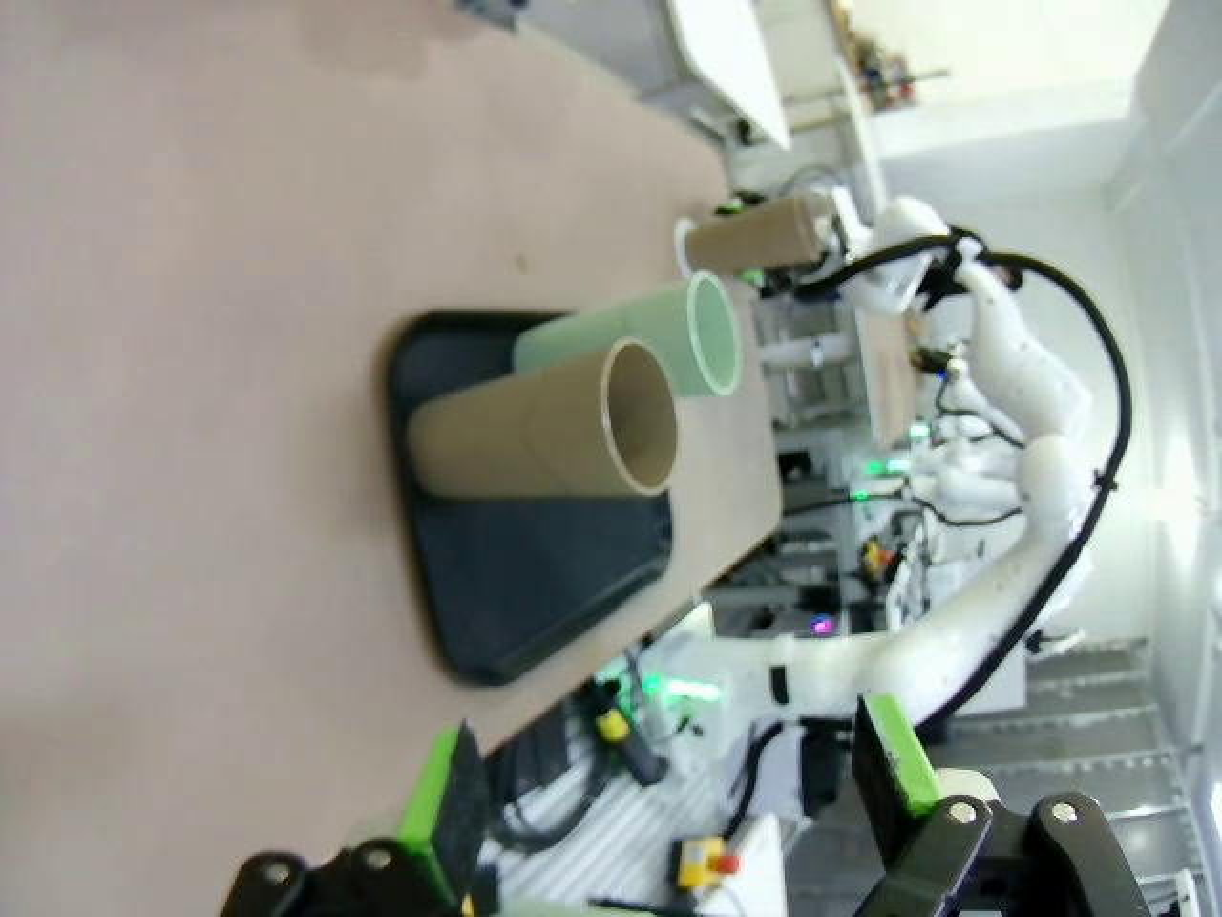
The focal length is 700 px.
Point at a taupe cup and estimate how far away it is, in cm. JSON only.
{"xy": [587, 425], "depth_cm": 34.8}
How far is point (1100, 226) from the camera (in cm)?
366.3
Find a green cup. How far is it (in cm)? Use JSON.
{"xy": [684, 319], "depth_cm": 44.7}
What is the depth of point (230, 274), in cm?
32.9
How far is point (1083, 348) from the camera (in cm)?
381.8
